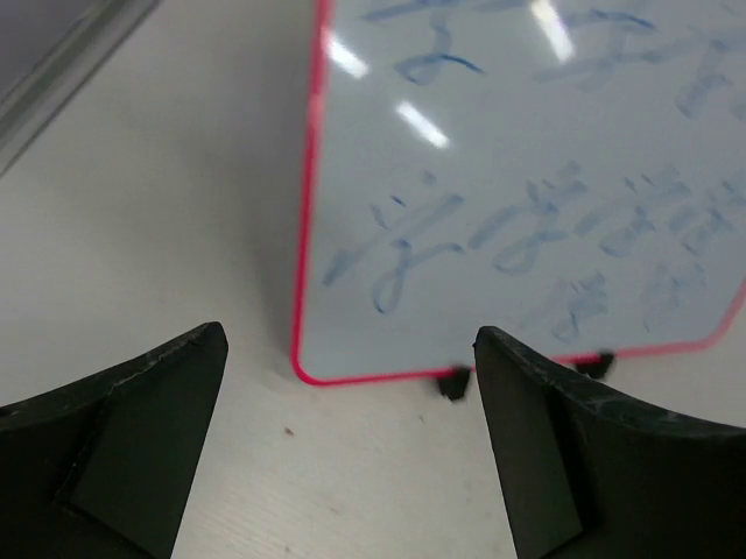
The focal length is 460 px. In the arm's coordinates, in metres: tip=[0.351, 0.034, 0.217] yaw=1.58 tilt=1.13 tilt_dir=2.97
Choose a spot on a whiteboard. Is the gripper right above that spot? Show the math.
Whiteboard: at (525, 165)
Spot straight below the gripper: (262, 361)
Gap right in the picture ≈ 0.144 m
Gap up in the picture ≈ 0.123 m
Picture right, in the arm's axes = (cos(yaw), sin(yaw)) = (cos(1.58), sin(1.58)) = (-0.009, 1.000)
Picture up, in the arm's axes = (-sin(yaw), cos(yaw)) = (-1.000, -0.009)
Move = gap right × picture right + gap up × picture up = 0.144 × (-0.009, 1.000) + 0.123 × (-1.000, -0.009) = (-0.124, 0.143) m
Goal = tip + move = (0.351, 0.034) + (-0.124, 0.143) = (0.227, 0.177) m
Length of the move = √((-0.124)² + 0.143²) = 0.189 m
Lined up (within 0.02 m)? 0.189 ≥ 0.02, so no
